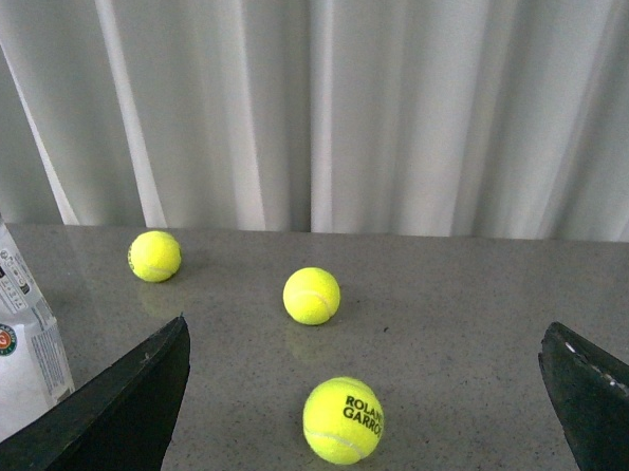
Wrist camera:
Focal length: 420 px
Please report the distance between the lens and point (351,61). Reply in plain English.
56.2 centimetres from the camera.
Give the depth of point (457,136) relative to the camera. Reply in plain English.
Its depth is about 60.3 centimetres.
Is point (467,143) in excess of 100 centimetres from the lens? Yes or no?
no
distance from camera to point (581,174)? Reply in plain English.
It's about 66.9 centimetres away.
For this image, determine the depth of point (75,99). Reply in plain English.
The camera is 63.7 centimetres from point (75,99).
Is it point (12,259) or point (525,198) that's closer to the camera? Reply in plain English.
Closer: point (12,259)
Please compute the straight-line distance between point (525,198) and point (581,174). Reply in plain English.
Roughly 10.7 centimetres.
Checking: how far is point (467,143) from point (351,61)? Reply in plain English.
21.5 centimetres or so.
